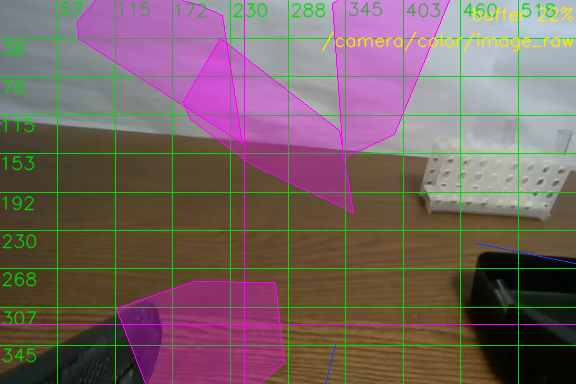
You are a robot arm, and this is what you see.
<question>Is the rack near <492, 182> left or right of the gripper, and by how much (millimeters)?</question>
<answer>209 millimetres to the right.</answer>
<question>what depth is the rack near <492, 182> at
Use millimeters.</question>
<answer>467 millimetres.</answer>
